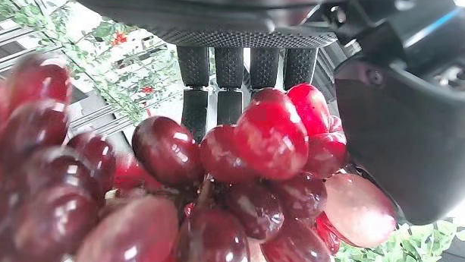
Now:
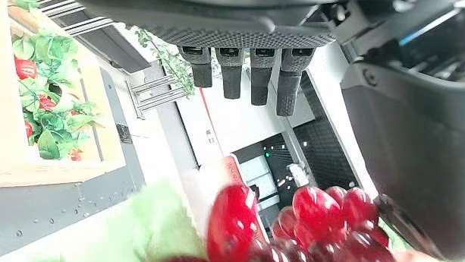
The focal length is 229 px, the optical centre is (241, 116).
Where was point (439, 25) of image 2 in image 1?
moved
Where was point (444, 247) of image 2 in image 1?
on the gripper
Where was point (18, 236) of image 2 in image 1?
out of view
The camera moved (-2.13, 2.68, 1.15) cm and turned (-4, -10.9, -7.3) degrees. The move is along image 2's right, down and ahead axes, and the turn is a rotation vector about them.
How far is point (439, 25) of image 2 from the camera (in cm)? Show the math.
In image 1: it moved, so can't triangulate
Depth by eye ~ 5.0 cm
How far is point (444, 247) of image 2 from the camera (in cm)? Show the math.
In image 1: it moves with the camera, so can't triangulate
Depth by eye ~ 6.8 cm
